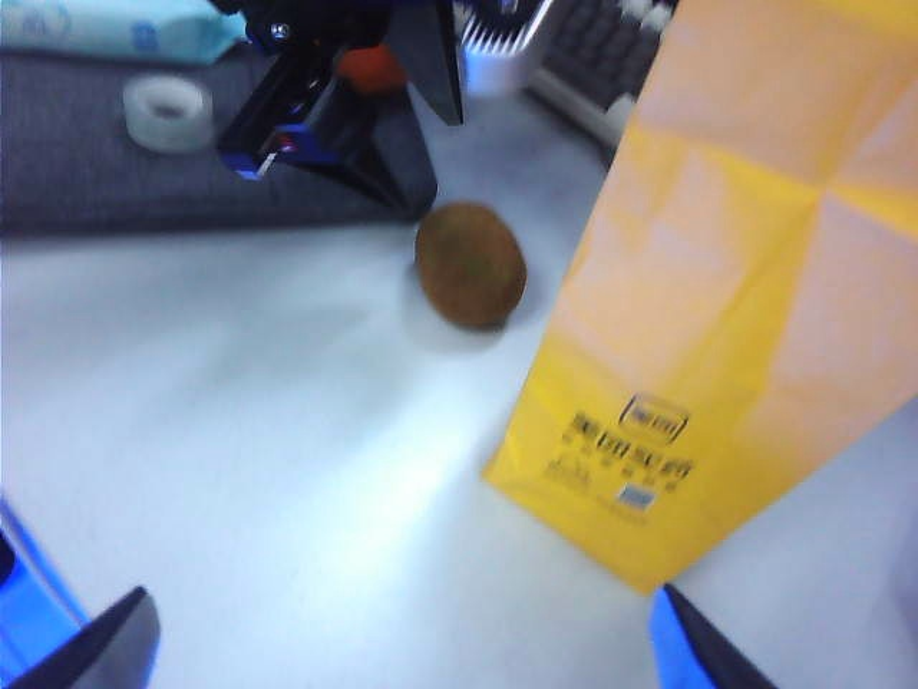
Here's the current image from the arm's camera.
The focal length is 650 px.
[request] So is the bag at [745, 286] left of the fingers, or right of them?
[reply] right
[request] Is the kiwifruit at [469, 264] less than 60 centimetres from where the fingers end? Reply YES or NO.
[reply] YES
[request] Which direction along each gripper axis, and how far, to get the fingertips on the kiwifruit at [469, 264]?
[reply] 0.5 centimetres right, 6.1 centimetres down, 24.9 centimetres forward
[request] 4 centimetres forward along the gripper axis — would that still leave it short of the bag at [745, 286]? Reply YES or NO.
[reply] YES
